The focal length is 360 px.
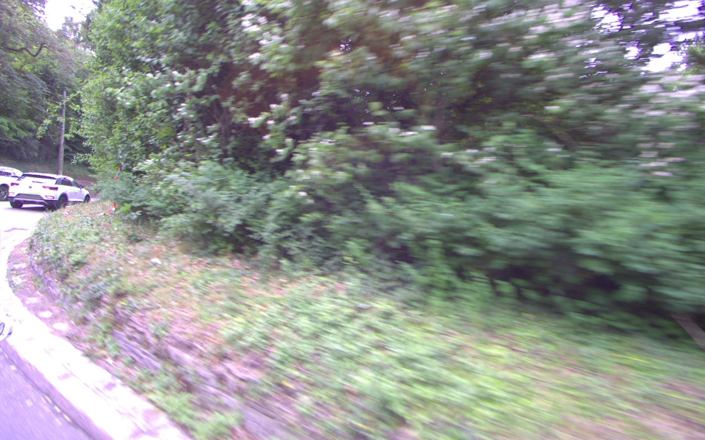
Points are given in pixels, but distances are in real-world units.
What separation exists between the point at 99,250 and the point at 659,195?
6.00 m

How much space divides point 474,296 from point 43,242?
269 inches

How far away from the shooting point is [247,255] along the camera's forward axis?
431cm

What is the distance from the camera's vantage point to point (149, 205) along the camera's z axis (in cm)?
568

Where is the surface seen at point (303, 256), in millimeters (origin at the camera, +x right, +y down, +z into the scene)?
(-533, 267, 3844)

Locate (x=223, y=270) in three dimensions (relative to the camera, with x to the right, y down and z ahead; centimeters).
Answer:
(-143, 42, 396)

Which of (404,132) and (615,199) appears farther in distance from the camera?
(404,132)

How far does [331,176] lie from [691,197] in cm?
267

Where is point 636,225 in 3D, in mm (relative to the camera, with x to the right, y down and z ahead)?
(1717, -24, 2207)

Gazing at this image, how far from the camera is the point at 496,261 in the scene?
2923mm

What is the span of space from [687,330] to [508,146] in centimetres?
176

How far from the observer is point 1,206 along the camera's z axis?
15411 mm

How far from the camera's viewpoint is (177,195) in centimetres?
539

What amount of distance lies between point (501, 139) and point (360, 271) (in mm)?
1697

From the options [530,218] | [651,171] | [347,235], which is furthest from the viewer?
[347,235]

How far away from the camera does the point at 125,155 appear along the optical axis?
652 centimetres

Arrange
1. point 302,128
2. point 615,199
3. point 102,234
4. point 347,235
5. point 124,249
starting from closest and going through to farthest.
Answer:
point 615,199
point 347,235
point 124,249
point 302,128
point 102,234

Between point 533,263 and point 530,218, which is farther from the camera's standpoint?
point 533,263

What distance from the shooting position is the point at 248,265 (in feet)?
13.3

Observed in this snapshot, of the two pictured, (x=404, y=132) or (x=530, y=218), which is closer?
(x=530, y=218)

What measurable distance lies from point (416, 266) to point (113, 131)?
25.7 ft

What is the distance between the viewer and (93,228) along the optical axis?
6.38 metres

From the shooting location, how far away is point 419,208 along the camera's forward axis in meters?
2.84
